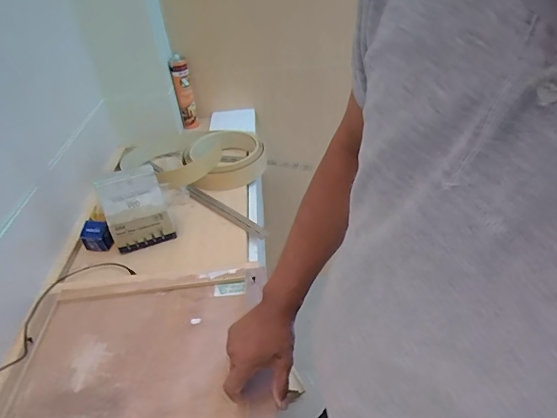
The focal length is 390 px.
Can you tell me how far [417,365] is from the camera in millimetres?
234

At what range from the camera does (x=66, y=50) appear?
25.63 inches

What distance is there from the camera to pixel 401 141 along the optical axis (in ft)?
0.77

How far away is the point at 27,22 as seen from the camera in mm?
475

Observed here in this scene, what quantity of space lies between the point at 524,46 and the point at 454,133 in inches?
1.98

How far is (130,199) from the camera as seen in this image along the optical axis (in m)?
0.81

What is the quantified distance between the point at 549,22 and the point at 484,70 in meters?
0.03

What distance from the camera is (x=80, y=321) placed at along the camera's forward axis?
2.179 ft

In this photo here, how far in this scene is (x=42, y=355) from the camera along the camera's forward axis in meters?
0.61

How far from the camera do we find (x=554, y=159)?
15.3 centimetres

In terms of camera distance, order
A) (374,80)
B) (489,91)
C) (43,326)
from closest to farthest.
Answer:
1. (489,91)
2. (374,80)
3. (43,326)

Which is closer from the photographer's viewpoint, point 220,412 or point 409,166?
point 409,166

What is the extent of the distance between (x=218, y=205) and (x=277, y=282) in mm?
456

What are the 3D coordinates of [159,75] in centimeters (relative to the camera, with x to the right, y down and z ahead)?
(-32.9, -36.7, 109.0)

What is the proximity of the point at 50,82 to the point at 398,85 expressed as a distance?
684mm

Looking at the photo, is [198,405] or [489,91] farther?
[198,405]

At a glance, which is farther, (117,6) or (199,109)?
(199,109)

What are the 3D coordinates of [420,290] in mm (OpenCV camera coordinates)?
(82, 47, 228)

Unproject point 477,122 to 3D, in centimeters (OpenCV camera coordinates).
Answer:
(9.2, -4.0, 18.2)

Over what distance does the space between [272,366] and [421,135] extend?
1.309 ft

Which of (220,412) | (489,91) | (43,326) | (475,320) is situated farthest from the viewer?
(43,326)

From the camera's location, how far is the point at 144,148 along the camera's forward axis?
3.979 feet

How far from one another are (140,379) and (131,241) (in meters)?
0.34
